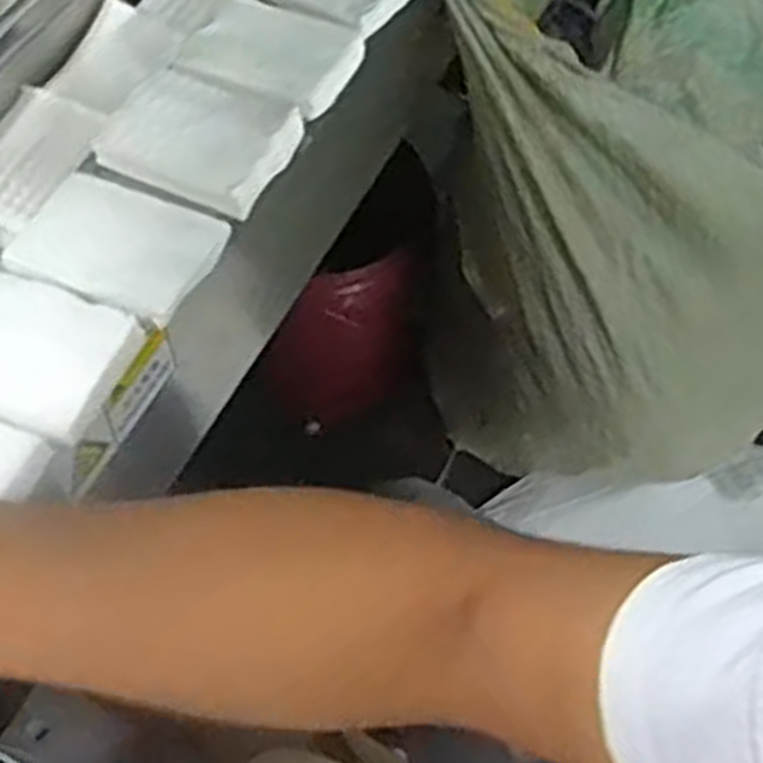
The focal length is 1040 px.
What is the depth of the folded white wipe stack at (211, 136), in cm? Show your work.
Opposite edges: (122, 105), (283, 169)
True span ≈ 10.0 cm
Span in the image = √((283 − 122)² + (169 − 105)²) = 173 px
Depth = focal length × true span ÷ span in the image = 1040 × 10.0 ÷ 173 = 60.1 cm
